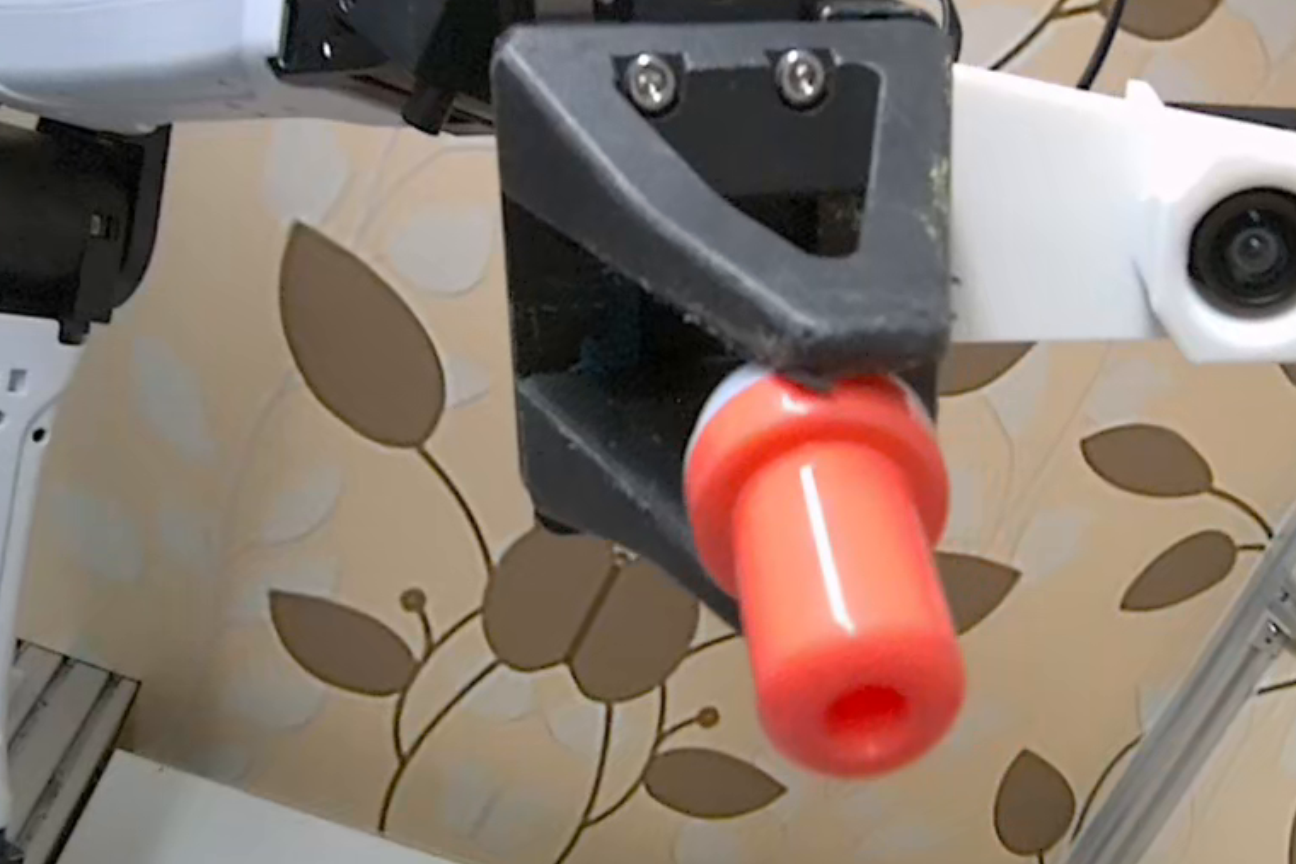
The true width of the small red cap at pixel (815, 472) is 2.0 cm.
